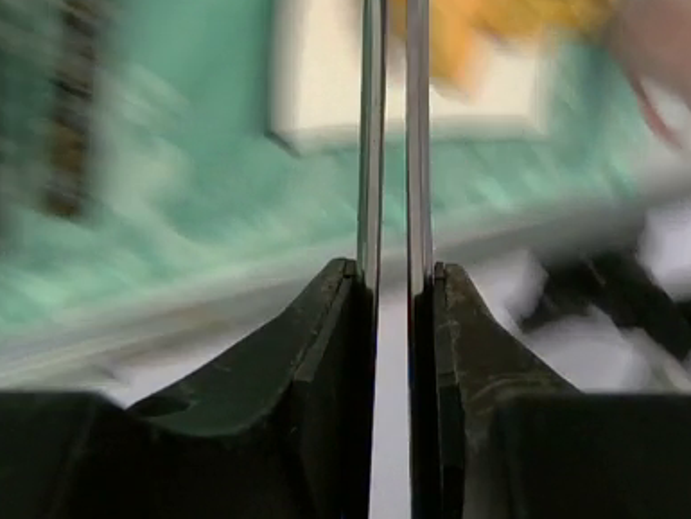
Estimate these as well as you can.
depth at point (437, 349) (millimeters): 96
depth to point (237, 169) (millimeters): 378
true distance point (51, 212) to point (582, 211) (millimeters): 451
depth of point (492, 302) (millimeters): 607
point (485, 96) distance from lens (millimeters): 443
